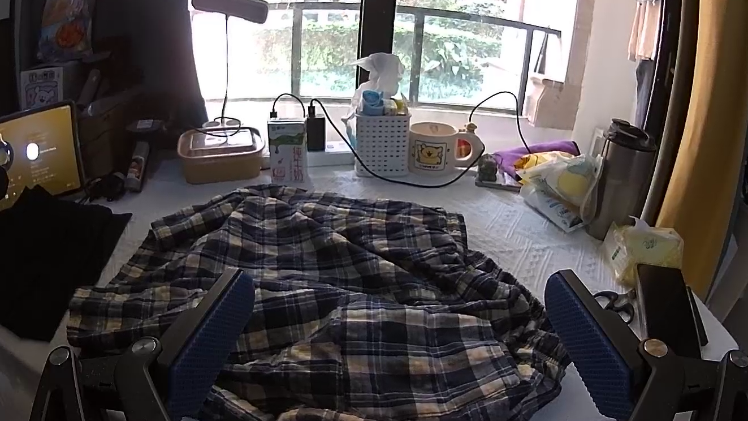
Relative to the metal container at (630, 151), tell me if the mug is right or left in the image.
left
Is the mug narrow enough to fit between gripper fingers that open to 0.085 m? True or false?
False
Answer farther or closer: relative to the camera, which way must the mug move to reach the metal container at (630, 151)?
closer
